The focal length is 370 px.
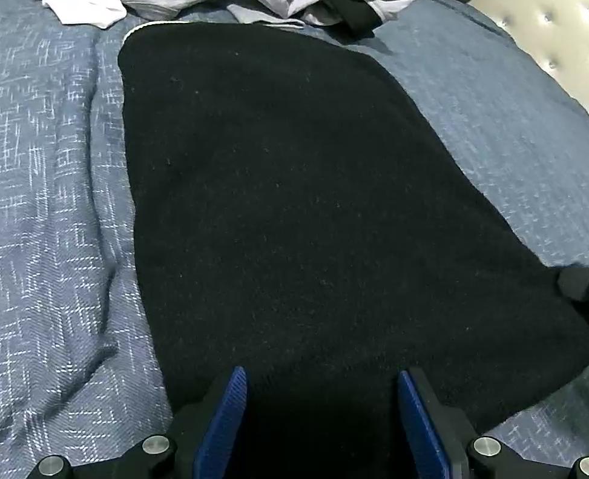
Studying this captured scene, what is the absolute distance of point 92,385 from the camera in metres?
0.134

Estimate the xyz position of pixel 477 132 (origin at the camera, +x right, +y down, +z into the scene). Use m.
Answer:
(0.213, -0.131, 0.393)

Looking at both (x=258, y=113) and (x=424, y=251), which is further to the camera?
(x=258, y=113)

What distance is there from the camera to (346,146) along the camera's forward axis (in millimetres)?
199

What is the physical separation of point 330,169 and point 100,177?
0.125 metres

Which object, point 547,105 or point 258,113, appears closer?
point 258,113

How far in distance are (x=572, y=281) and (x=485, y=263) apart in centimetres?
5.6

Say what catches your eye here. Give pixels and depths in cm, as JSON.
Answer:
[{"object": "black garment", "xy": [319, 200], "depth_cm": 17.7}]

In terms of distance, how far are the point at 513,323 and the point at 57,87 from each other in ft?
1.017

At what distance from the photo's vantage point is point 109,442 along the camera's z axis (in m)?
0.122

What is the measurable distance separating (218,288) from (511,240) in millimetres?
158

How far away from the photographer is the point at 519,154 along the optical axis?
1.323ft

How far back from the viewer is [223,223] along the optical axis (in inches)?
6.54

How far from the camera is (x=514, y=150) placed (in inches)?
15.95

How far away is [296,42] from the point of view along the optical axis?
9.40 inches

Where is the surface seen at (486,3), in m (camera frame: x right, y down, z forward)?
(0.526, -0.691, 0.810)

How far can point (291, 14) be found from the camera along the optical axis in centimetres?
37.1

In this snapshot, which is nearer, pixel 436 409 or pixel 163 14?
pixel 436 409
